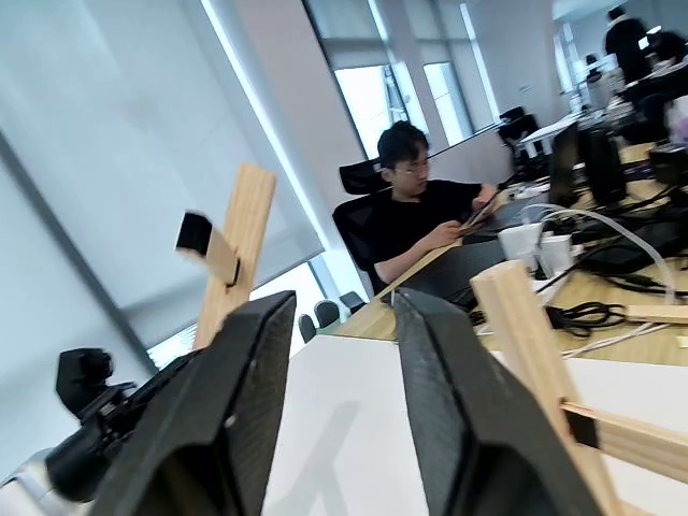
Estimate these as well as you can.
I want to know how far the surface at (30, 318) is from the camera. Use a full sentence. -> The surface at (30, 318) sits 112.4 cm from the camera.
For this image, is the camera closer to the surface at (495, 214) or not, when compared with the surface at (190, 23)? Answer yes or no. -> yes
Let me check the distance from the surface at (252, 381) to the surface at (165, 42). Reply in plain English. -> Straight-line distance, the surface at (252, 381) to the surface at (165, 42): 202.0 cm.
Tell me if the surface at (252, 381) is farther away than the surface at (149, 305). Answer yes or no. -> no
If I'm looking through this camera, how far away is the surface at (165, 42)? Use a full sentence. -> Along the camera's viewing axis, the surface at (165, 42) is 153.0 cm out.
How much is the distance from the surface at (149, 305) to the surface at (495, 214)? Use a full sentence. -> The real-world distance between the surface at (149, 305) and the surface at (495, 214) is approximately 146.5 cm.
